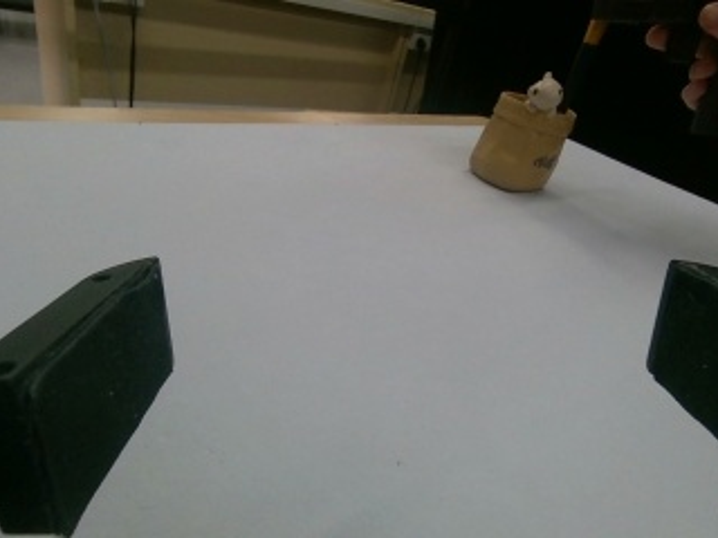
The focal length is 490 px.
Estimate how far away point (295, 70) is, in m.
1.783
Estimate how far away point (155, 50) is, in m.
1.481
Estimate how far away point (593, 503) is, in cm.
18.1
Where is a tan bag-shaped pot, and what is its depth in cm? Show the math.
Position in the image: (514, 153)
Edges: (501, 186), (535, 110)
Size in the image = √((535 - 501)² + (186 - 110)²) = 83 px
Physical size ≈ 7.2 cm
Depth = focal length · physical size / size in the image = 490 · 7.2 / 83 = 42.5 cm
